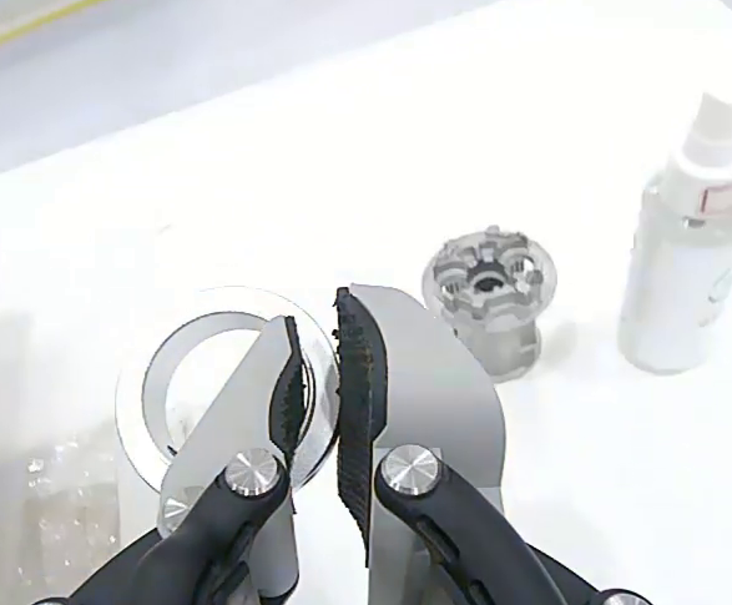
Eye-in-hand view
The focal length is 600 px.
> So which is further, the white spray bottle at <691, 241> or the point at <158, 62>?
the point at <158, 62>
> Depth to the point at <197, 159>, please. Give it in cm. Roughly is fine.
47 cm
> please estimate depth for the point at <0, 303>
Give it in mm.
427 mm
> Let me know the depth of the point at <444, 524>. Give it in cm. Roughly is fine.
8 cm
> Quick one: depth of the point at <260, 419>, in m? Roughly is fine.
0.09 m
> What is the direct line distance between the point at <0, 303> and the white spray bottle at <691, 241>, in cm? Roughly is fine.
43 cm
